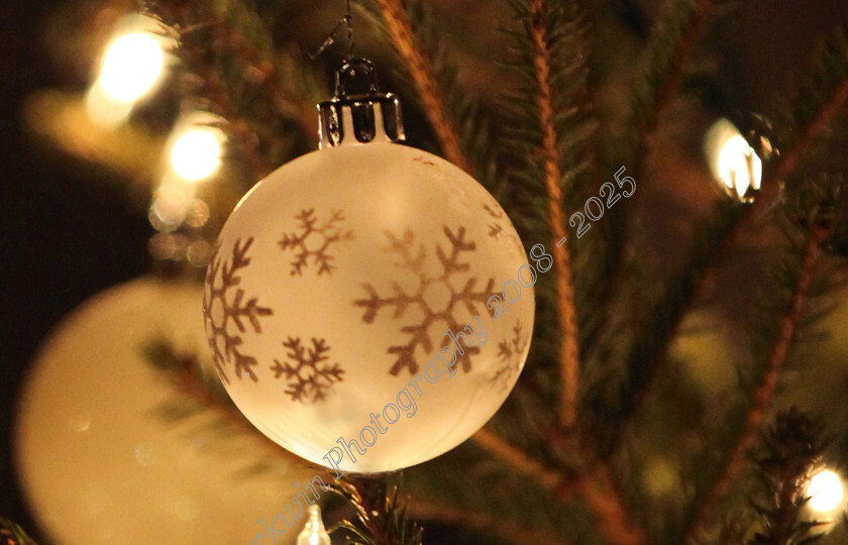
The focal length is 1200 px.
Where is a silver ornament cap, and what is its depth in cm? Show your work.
Location: (358, 109)
Opposite edges: (358, 59), (359, 143)
Apparent span = sqrt((359 - 358)**2 + (143 - 59)**2) = 84 px
True span ~ 1.6 cm
Distance from the camera = focal length * true span / apparent span = 1200 * 1.6 / 84 = 22.9 cm
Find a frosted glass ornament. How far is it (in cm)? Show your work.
Location: (367, 301)
Opposite edges: (358, 98), (380, 470)
Apparent span = sqrt((380 - 358)**2 + (470 - 98)**2) = 373 px
True span ~ 6.5 cm
Distance from the camera = focal length * true span / apparent span = 1200 * 6.5 / 373 = 20.9 cm
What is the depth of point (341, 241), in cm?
20.2
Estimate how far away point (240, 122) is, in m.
0.261
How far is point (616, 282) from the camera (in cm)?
26.4
